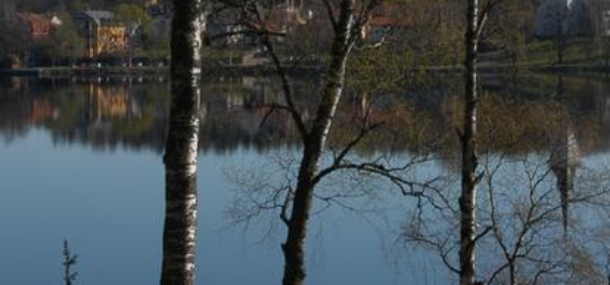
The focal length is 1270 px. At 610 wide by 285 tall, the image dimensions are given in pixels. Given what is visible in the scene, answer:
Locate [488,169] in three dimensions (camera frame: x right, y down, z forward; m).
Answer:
(2.81, 0.41, 19.41)

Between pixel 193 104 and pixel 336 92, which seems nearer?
pixel 193 104

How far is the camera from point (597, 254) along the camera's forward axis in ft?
75.7

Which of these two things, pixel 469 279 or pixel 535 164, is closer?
pixel 469 279

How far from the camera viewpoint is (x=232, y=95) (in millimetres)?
64854

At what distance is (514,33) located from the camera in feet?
49.3

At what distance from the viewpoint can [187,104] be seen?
9738 millimetres

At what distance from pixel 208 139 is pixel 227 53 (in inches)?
986

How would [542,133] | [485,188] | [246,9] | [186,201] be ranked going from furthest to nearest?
[485,188] > [542,133] > [246,9] > [186,201]

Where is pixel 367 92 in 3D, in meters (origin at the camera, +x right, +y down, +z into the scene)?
(0.73, -0.59, 14.97)

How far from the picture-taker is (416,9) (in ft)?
46.9

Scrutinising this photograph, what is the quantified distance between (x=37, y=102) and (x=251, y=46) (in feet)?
223

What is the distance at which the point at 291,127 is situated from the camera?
30170mm

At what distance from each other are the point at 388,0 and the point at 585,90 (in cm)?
6207

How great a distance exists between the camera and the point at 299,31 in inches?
569

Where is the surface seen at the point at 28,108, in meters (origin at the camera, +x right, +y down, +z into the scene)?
(-15.81, -1.98, 76.17)

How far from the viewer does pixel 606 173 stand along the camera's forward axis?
22.3 m

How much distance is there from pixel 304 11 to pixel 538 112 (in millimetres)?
4731

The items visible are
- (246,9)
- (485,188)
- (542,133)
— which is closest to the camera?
(246,9)

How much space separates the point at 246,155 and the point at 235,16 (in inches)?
842

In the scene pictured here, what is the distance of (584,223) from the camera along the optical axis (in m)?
23.4

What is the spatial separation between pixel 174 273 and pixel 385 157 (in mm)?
6714
